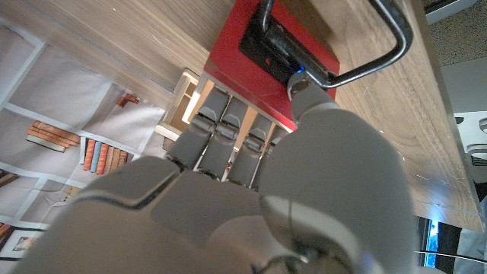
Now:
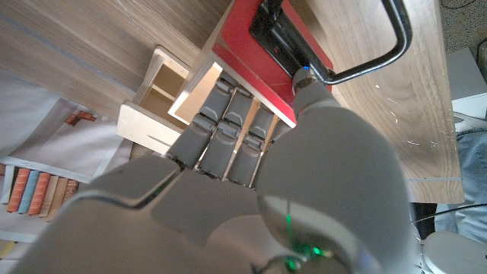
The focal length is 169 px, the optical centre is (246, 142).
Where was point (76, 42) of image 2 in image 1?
[124, 54]
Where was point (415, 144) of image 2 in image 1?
[425, 178]
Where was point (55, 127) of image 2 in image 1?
[110, 108]
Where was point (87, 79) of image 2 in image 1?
[131, 76]
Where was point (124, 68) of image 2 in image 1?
[160, 76]
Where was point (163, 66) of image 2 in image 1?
[190, 83]
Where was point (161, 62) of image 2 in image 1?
[189, 81]
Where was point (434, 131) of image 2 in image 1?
[444, 174]
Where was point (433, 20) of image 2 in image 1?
[433, 100]
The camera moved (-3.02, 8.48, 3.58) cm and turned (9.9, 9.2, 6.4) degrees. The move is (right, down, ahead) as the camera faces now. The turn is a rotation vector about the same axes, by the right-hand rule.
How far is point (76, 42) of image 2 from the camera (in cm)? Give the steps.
Same point in image 1: (124, 54)
Lens distortion: small, but non-square pixels can throw off triangulation
Depth ~ 30.2 cm
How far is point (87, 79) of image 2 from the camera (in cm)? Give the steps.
Same point in image 1: (131, 76)
Lens distortion: small
With the camera's turn undone = (131, 76) rotated by (-9.9, -9.2, -6.4) degrees = (87, 117)
Disparity in y = 117 - 79 = 38 px
Pixels from centre = 117 - 142 = -25 px
Depth = (focal length * move down - pixels from centre * move ahead) / disparity = (169 * 8.48 - (-25) * 3.58) / 38 = (1433.12 - (-89.5)) / 38 = 1522.62 / 38 = 40.1 cm
